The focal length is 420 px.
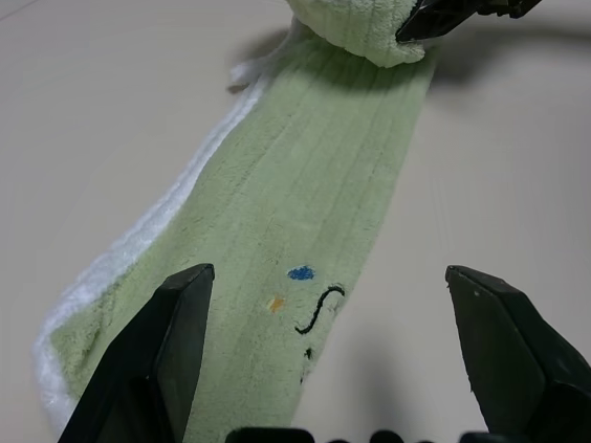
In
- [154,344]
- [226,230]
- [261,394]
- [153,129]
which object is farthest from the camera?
[153,129]

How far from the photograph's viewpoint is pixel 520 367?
8.0cm

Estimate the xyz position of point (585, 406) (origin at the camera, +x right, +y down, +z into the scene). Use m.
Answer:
(0.048, 0.031, 0.068)

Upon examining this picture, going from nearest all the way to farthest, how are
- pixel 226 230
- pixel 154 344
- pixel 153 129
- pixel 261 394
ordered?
1. pixel 154 344
2. pixel 261 394
3. pixel 226 230
4. pixel 153 129

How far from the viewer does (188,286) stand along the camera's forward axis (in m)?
0.10

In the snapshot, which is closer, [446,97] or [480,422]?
[480,422]

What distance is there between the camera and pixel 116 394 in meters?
0.07

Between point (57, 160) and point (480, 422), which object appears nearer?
point (480, 422)

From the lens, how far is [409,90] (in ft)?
0.97

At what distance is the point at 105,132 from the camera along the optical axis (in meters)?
0.28

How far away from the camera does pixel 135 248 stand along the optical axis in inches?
8.15

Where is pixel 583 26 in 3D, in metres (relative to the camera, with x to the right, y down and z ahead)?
(0.258, -0.175, 0.378)

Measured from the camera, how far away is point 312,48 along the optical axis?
31.1 centimetres

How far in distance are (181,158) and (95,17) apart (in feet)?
0.75

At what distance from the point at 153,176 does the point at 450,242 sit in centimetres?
17.4

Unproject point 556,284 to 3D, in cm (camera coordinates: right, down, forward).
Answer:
(13.0, 3.1, 20.4)

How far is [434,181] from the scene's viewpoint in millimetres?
249

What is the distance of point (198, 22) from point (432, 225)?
288mm

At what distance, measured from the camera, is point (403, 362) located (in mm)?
177

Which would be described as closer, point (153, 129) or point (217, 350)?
point (217, 350)

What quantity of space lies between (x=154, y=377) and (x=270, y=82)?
0.826 feet

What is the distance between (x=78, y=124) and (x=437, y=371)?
0.883 feet

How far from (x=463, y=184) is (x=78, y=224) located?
0.726 ft
